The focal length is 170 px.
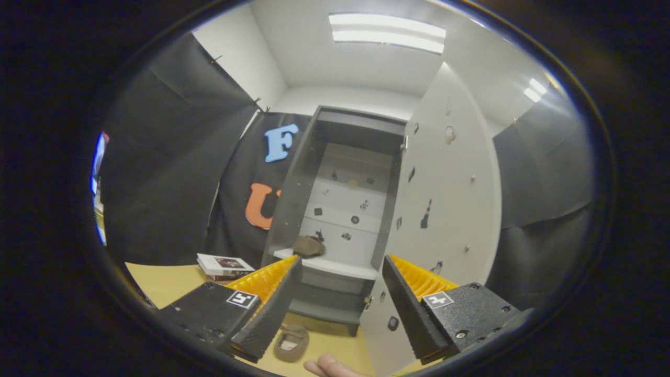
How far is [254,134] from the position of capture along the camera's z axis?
1174mm

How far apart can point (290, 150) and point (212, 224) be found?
84.5 centimetres

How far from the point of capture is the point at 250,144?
1.130 metres

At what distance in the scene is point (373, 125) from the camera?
2.120ft

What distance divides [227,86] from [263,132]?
57.7 centimetres

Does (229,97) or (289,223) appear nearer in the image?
(289,223)

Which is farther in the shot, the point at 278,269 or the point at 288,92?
the point at 288,92

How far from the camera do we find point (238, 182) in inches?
40.17

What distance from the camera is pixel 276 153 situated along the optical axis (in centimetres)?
111.1

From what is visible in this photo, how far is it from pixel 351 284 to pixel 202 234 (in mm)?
1033

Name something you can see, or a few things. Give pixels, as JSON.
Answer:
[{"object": "table", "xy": [167, 283]}]

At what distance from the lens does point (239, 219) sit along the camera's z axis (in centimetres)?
94.3

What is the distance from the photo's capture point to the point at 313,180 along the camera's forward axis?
0.802m

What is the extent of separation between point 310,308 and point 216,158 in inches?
45.85

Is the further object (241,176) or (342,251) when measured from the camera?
(241,176)

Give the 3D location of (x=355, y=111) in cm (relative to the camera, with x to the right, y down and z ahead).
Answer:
(6.5, -38.4, 64.7)

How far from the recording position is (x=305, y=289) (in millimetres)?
616

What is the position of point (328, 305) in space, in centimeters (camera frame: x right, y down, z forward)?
(-4.5, 54.0, 52.8)
